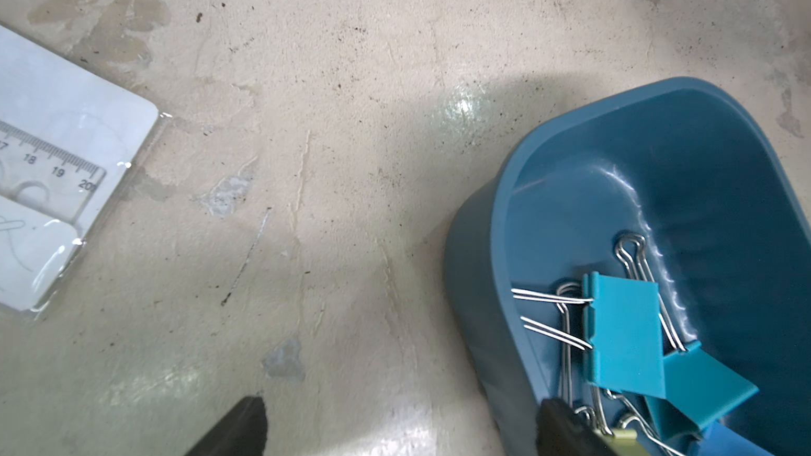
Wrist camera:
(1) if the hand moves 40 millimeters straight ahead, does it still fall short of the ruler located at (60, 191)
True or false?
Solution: true
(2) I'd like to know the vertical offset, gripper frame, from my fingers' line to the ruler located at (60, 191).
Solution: 40 millimeters up
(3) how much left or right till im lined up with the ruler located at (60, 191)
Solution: 123 millimeters left
